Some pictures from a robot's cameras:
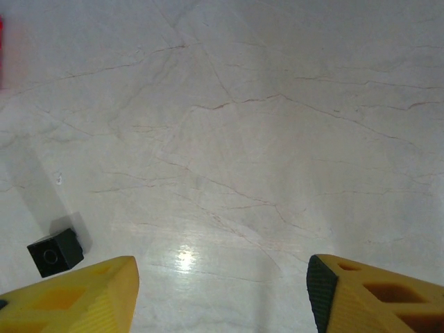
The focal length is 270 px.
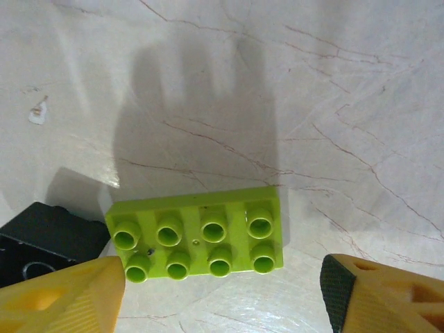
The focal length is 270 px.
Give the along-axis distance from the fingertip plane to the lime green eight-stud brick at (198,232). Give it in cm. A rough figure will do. 1 cm
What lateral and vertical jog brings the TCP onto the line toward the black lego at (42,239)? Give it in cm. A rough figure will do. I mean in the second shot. 6 cm to the left; 1 cm up
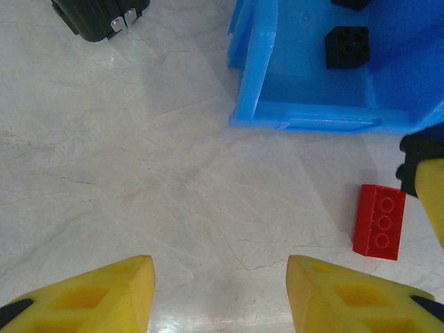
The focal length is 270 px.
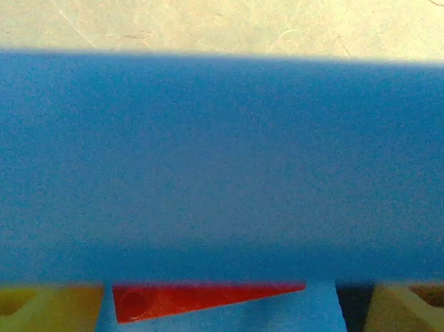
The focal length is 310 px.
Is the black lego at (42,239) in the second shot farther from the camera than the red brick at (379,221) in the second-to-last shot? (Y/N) N
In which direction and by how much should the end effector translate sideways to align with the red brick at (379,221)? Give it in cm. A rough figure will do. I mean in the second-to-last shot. 14 cm to the right
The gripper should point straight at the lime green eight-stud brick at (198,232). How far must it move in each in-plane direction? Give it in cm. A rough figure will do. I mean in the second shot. 1 cm to the left; 1 cm up
